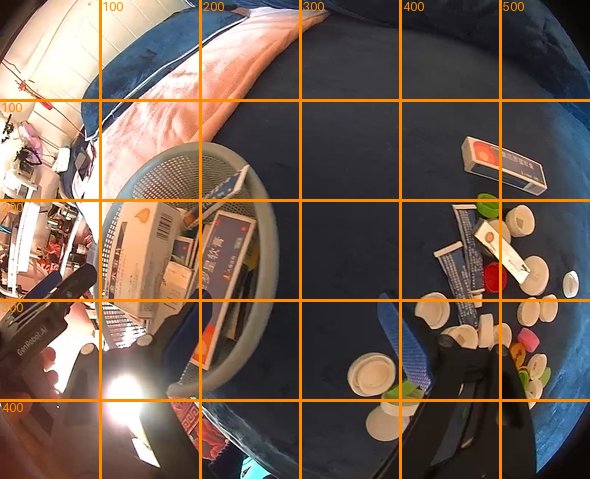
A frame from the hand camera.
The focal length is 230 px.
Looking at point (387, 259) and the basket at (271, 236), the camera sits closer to the basket at (271, 236).
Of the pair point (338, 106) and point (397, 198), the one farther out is point (338, 106).
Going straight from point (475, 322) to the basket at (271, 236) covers 8 inches.
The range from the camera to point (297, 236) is 9 inches.
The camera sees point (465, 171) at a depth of 8 inches.
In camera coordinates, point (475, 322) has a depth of 6 inches.
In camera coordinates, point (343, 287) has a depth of 8 inches.
